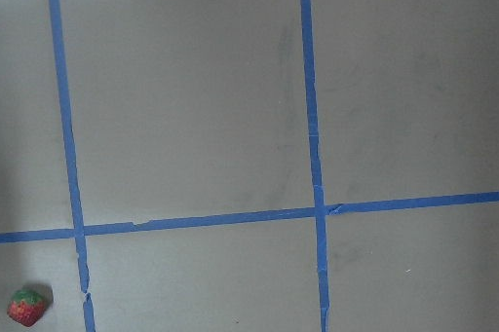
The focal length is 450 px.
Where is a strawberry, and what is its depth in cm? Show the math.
Location: (26, 308)
Edges: (19, 322), (35, 291)
Apparent size = sqrt((35 - 19)^2 + (322 - 291)^2) = 35 px
Real size ≈ 3.2 cm
Distance = focal length * real size / apparent size = 450 * 3.2 / 35 = 41.1 cm
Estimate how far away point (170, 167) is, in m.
0.451
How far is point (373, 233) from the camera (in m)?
0.465
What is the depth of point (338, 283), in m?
0.469
